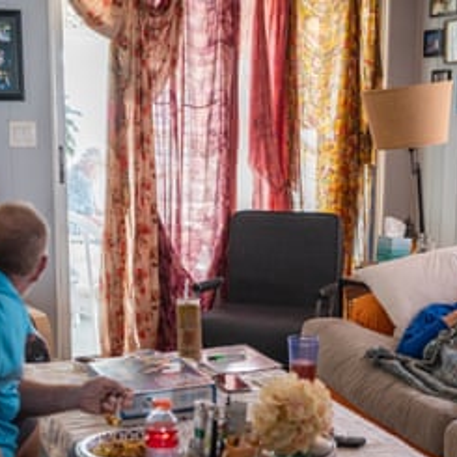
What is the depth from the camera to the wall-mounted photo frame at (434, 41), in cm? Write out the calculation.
Opposite edges: (433, 28), (433, 57)
Real span across the view: about 14.6 cm
Span in the image = 57 - 28 = 29 px
Focal length: about 890 px
Depth = focal length * real span / span in the image = 890 * 14.6 / 29 = 448.1 cm
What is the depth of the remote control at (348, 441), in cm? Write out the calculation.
Opposite edges: (333, 439), (366, 443)
Real span across the view: about 7.8 cm
Span in the image = sqrt((366 - 333)^2 + (443 - 439)^2) = 33 px
Depth = focal length * real span / span in the image = 890 * 7.8 / 33 = 210.4 cm
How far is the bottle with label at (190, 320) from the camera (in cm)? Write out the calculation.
Opposite edges: (188, 279), (188, 358)
Real span across the view: about 24.9 cm
Span in the image = 358 - 279 = 79 px
Depth = focal length * real span / span in the image = 890 * 24.9 / 79 = 280.5 cm
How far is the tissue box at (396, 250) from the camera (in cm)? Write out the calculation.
Opposite edges: (376, 248), (412, 248)
Real span across the view: about 17.0 cm
Span in the image = 412 - 376 = 36 px
Depth = focal length * real span / span in the image = 890 * 17.0 / 36 = 420.3 cm
